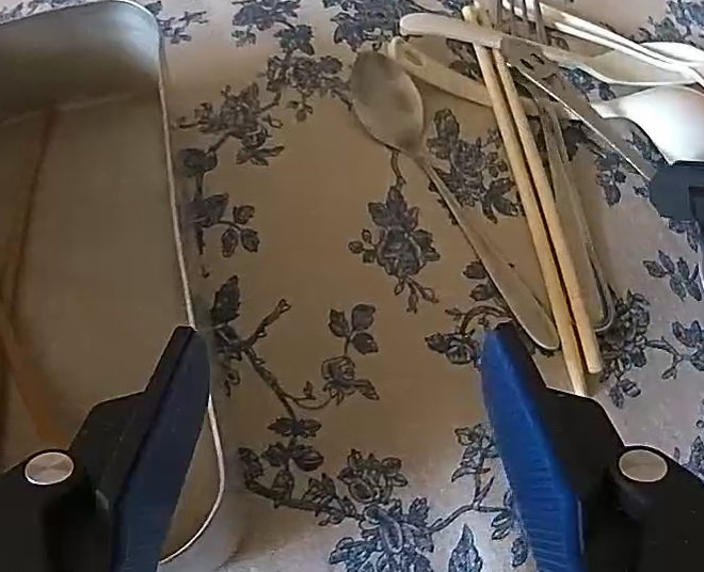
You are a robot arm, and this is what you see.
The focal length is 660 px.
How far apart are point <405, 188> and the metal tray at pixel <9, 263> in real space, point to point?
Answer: 16.0 centimetres
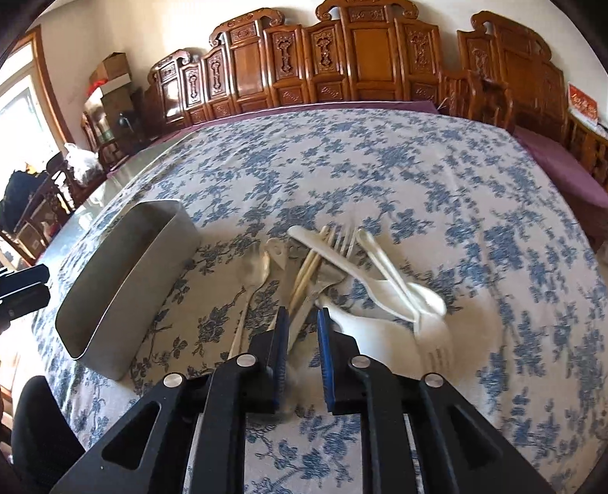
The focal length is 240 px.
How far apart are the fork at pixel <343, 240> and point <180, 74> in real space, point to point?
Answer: 183.0 centimetres
